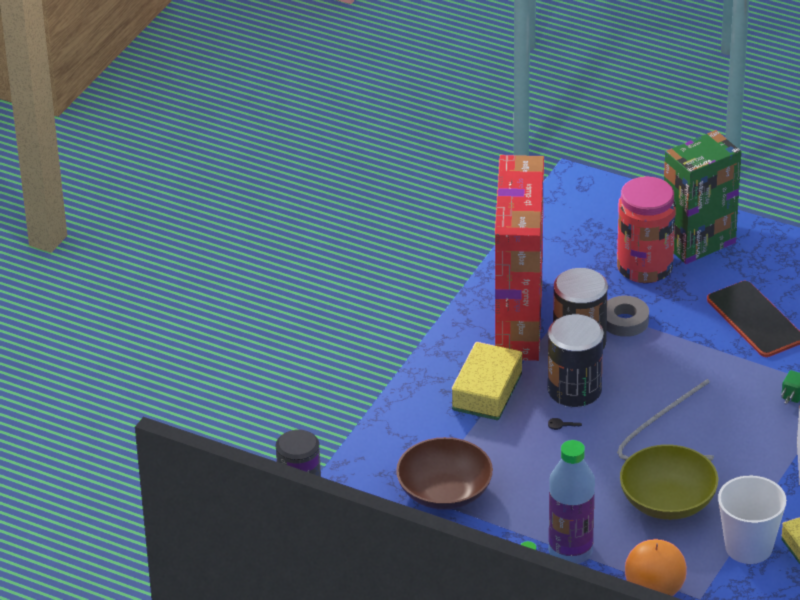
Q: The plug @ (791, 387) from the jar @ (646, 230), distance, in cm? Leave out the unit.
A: 32
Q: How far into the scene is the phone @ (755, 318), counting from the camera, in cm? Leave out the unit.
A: 452
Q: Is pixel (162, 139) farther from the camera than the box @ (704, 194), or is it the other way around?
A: pixel (162, 139)
